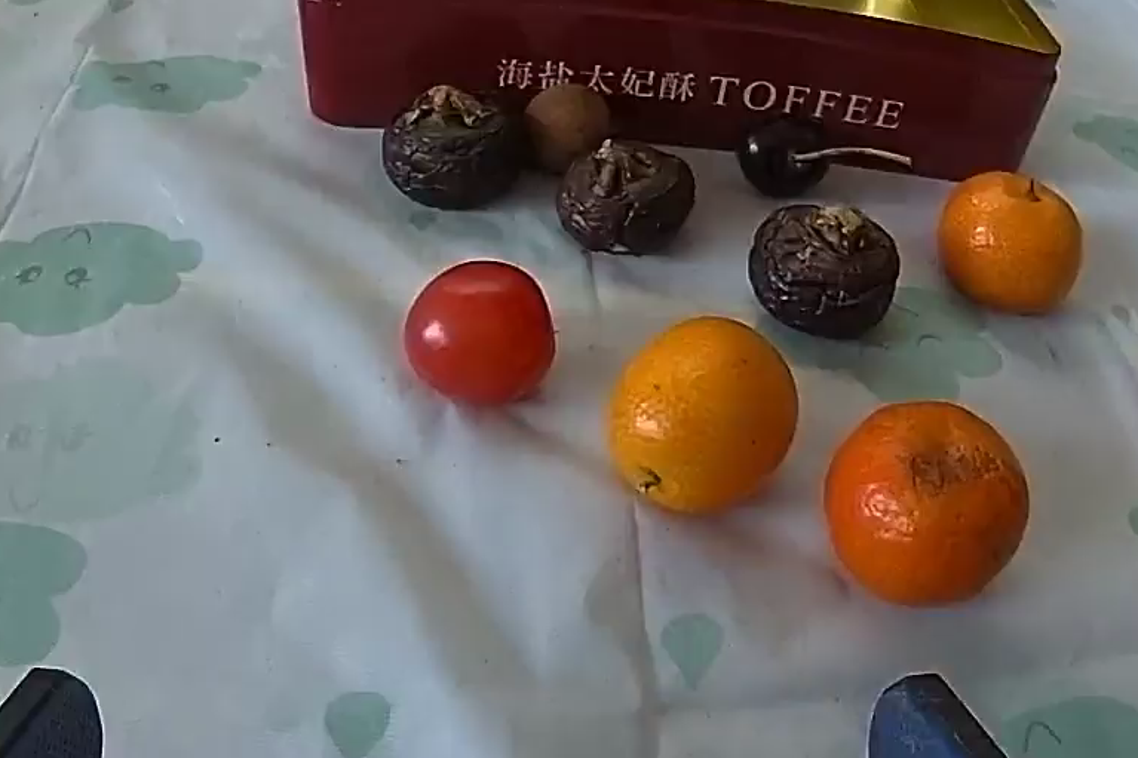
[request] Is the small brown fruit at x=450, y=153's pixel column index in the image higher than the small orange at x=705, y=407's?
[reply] no
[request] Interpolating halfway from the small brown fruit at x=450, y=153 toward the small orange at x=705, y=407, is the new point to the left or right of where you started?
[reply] right
